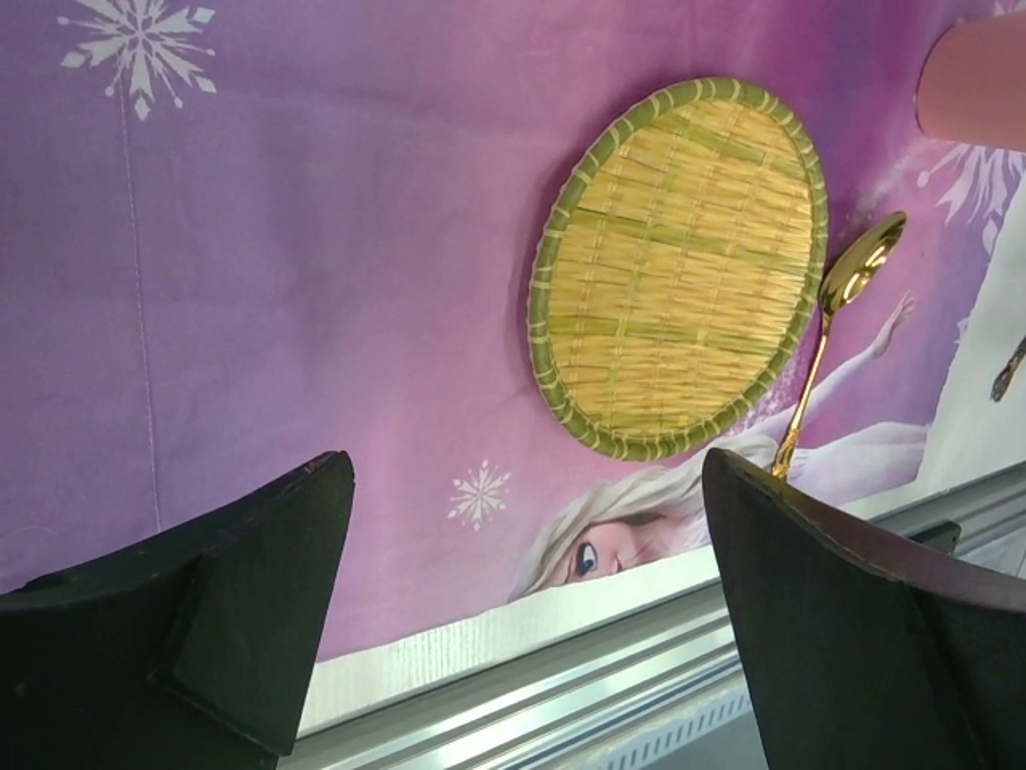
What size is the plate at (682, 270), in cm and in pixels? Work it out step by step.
Actual span ~ 17.4 cm
Edges: (618, 457), (737, 81)
Span in pixels = sqrt((737 - 618)**2 + (457 - 81)**2) = 394 px
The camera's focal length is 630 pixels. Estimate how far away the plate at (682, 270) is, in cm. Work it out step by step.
Distance = focal length * actual span / span in pixels = 630 * 17.4 / 394 = 27.8 cm
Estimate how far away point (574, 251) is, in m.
0.259
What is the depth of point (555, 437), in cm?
30.7
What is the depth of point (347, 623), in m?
0.282
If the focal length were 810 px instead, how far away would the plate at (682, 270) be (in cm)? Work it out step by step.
Distance = focal length * actual span / span in pixels = 810 * 17.4 / 394 = 35.8 cm
